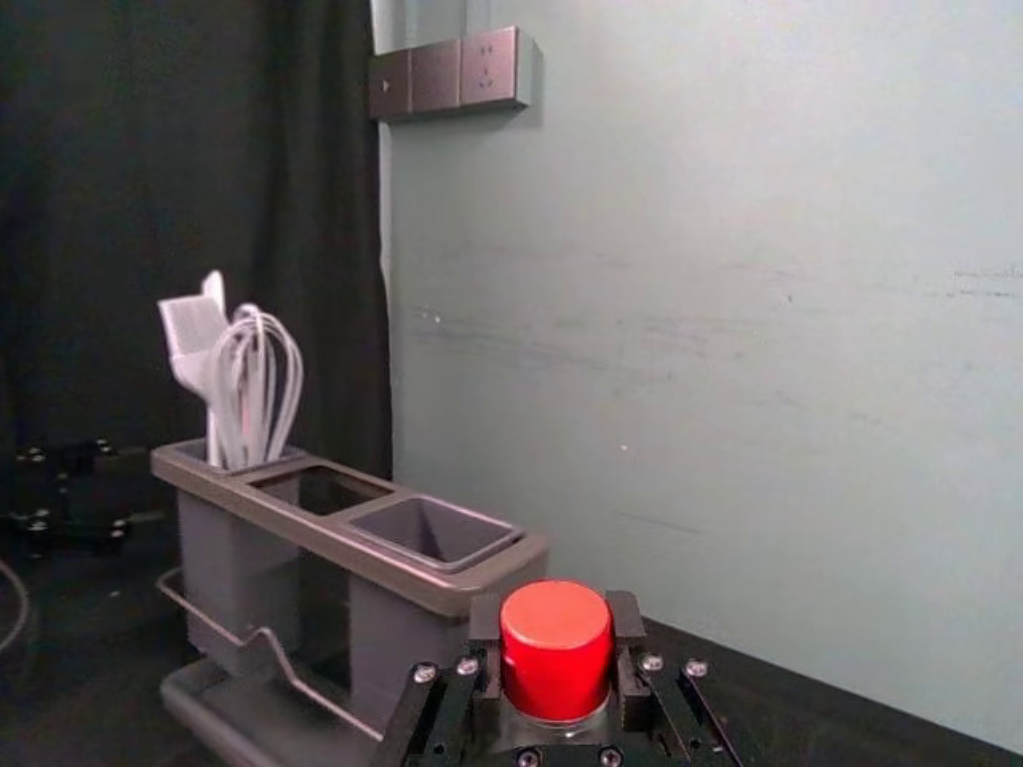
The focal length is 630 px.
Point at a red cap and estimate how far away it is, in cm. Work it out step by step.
Pixel: (555, 622)
Opposite edges: (504, 650), (611, 650)
Size in the image = 611 − 504 = 107 px
Real size ≈ 2.4 cm
Distance from the camera = focal length × real size / size in the image = 630 × 2.4 / 107 = 14.1 cm
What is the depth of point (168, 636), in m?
0.440
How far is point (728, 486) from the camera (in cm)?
74.2
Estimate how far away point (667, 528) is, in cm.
79.3
